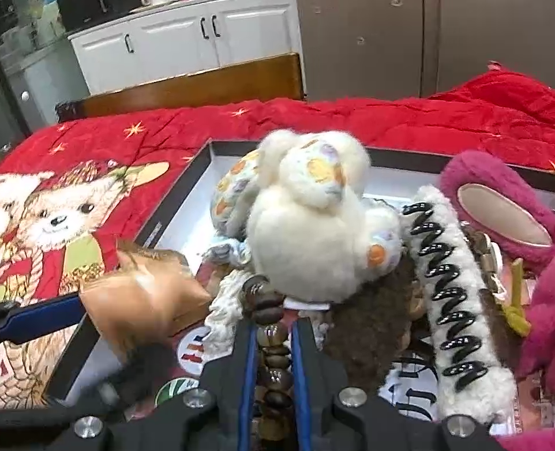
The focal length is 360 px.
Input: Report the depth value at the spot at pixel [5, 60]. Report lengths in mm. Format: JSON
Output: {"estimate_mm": 1309}
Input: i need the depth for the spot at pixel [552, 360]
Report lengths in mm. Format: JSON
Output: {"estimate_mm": 116}
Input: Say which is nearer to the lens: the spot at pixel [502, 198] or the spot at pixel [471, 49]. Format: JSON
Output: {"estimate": "spot at pixel [502, 198]"}
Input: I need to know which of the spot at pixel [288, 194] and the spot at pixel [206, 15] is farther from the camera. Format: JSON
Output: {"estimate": "spot at pixel [206, 15]"}
